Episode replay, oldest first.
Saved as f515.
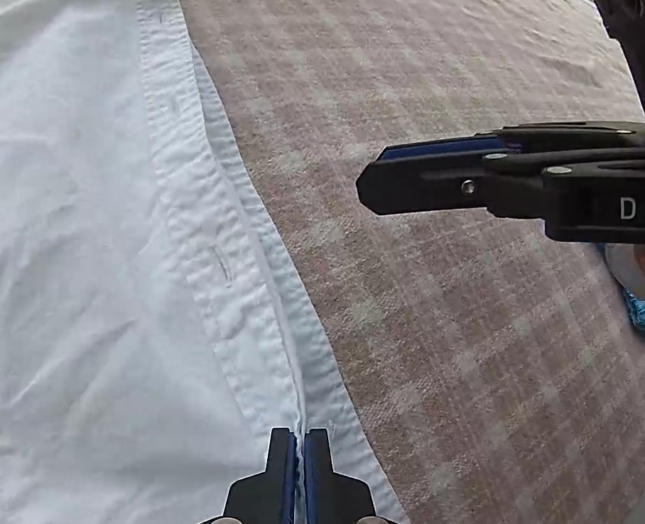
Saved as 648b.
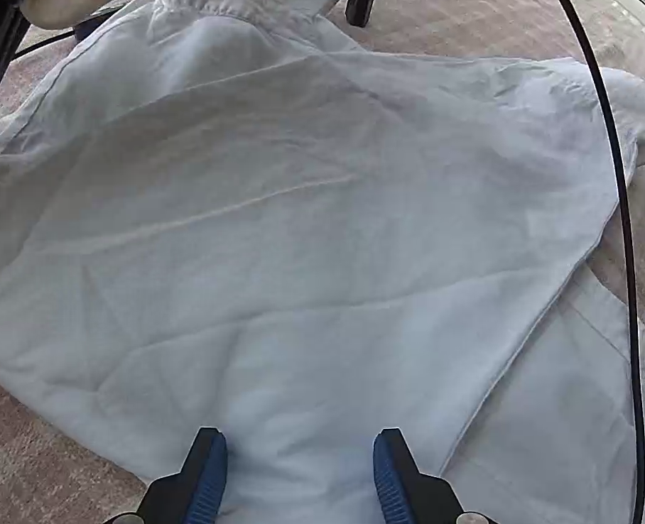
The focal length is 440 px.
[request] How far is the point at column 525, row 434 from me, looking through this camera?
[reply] 145 millimeters
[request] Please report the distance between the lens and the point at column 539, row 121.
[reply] 244 millimeters
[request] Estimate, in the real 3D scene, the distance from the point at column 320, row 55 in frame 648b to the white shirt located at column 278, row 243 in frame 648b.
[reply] 119 millimeters
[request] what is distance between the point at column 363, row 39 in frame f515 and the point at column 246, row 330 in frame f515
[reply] 251 millimeters
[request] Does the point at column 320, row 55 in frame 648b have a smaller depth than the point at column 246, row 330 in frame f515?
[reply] no
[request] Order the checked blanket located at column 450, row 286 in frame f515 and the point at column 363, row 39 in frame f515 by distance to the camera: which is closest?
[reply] the checked blanket located at column 450, row 286 in frame f515
